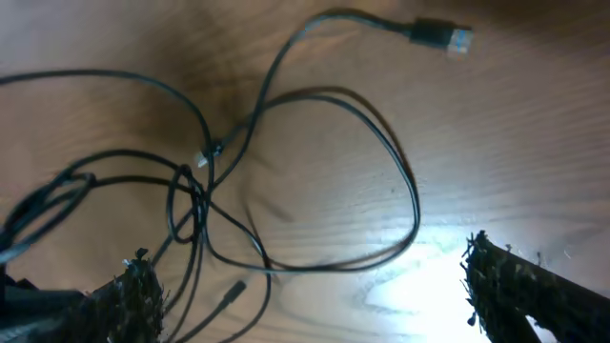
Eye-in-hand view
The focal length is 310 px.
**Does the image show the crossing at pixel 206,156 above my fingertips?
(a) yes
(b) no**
a

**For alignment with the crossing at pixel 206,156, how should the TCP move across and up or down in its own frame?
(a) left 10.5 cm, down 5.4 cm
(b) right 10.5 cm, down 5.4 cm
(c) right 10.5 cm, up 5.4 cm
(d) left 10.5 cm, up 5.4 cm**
a

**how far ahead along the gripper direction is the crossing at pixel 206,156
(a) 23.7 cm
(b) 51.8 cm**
a

